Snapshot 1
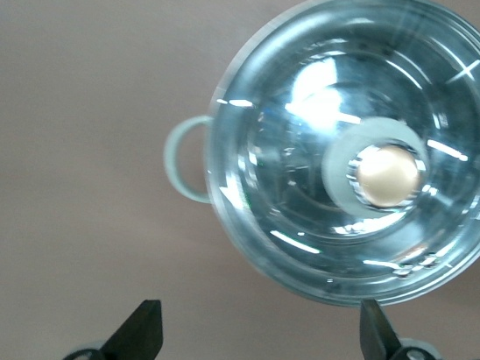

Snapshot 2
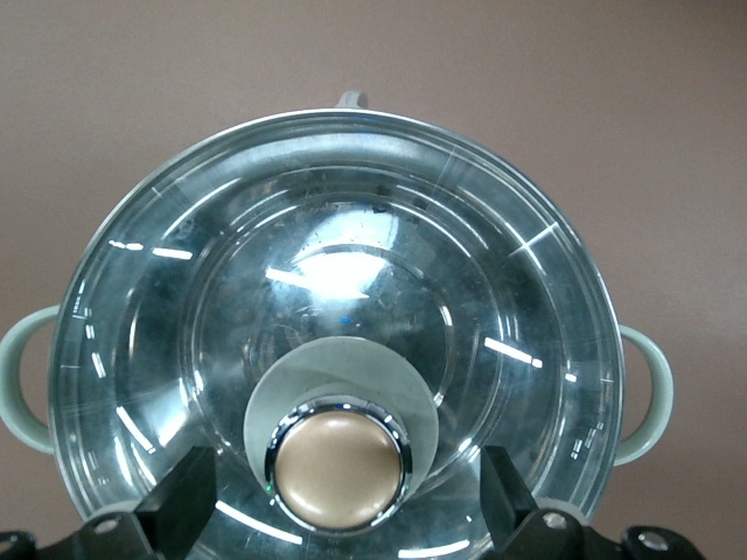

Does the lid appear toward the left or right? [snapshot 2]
Left.

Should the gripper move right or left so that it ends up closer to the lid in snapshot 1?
Right.

